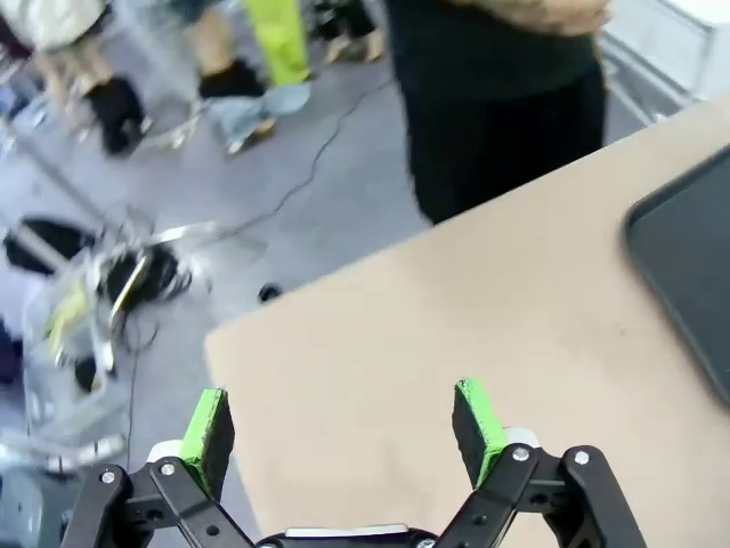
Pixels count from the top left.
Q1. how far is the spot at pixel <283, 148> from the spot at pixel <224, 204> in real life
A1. That's roughly 38.1 centimetres.

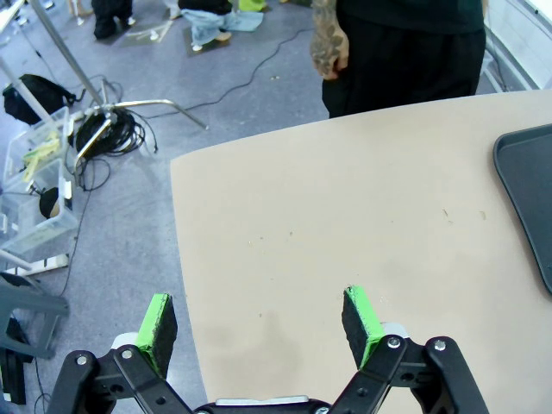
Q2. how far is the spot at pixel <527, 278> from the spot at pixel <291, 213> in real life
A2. That's roughly 32.2 centimetres.

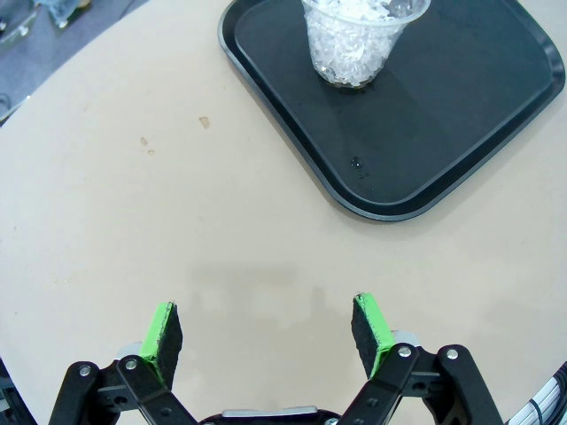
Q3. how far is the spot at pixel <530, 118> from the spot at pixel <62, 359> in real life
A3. That's roughly 52.0 centimetres.

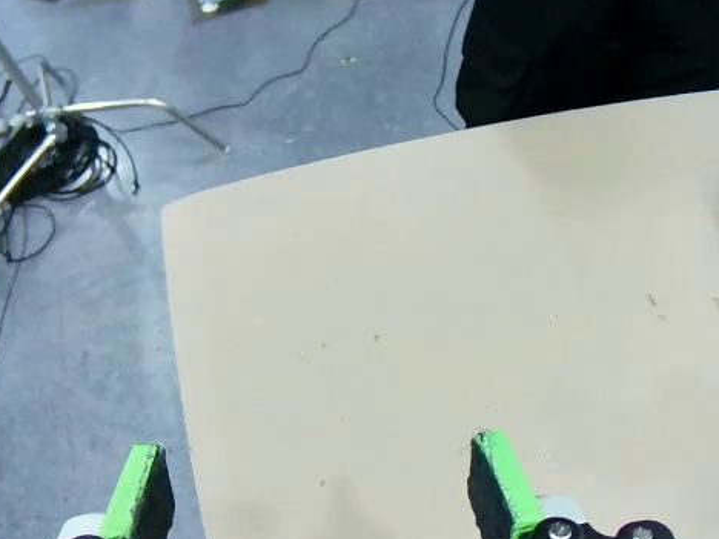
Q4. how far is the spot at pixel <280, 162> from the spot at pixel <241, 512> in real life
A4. That's roughly 129.9 centimetres.

